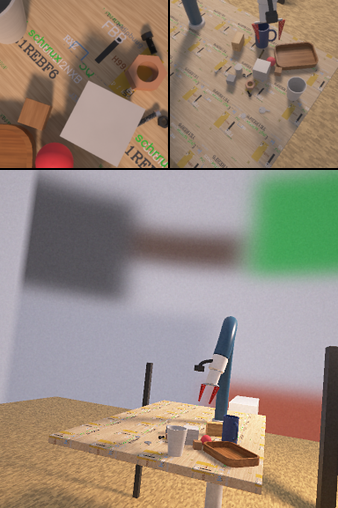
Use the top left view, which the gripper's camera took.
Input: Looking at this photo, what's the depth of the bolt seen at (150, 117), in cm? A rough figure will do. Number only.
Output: 28
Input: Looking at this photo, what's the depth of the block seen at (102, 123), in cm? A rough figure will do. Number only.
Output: 22
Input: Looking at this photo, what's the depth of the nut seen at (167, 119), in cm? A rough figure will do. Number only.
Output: 29
